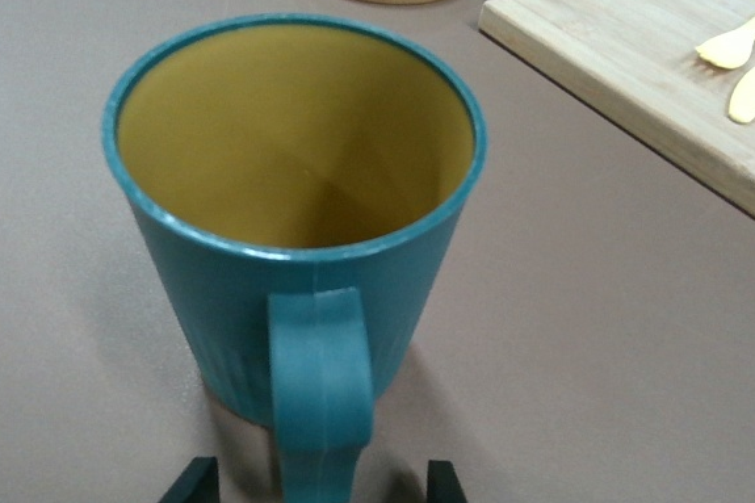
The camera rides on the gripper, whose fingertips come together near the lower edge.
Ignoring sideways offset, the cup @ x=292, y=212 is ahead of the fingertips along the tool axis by 24 mm.
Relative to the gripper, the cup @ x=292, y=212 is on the left.
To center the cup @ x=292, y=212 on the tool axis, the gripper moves 12 mm to the left and 95 mm up.
